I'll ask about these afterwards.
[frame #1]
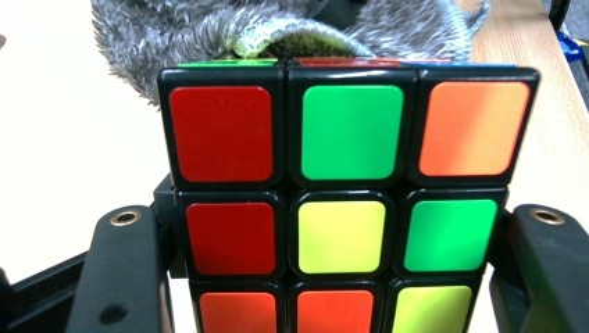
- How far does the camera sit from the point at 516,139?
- 0.062 m.
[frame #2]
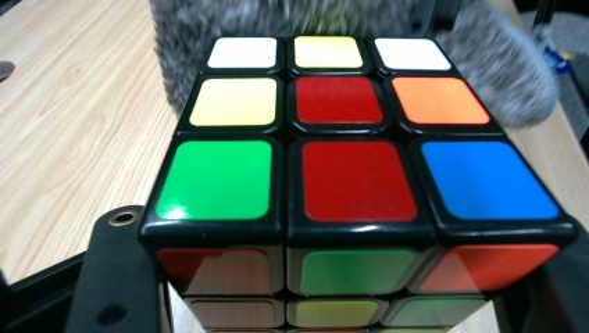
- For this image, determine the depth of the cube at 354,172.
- 0.055 m.
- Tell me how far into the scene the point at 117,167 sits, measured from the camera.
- 0.221 m.
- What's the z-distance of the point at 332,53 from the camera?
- 0.080 m.
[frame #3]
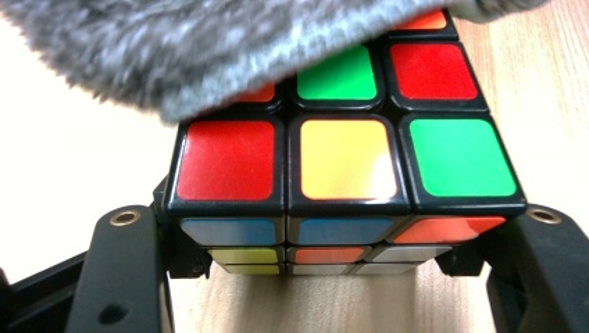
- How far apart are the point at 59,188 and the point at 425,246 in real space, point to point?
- 0.128 m.
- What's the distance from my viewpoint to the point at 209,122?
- 0.048 m.
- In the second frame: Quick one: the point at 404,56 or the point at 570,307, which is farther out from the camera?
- The point at 404,56.
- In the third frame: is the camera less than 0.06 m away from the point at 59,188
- No.
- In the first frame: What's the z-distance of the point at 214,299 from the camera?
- 0.074 m.
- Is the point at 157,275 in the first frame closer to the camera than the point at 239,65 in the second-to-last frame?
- Yes.
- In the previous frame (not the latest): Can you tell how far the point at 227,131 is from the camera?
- 0.060 m.
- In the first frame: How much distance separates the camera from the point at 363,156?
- 0.063 m.
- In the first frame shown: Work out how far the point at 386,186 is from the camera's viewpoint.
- 0.065 m.
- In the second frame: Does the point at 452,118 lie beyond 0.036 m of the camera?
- Yes.
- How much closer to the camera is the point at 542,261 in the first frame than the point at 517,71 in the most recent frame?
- 0.079 m.
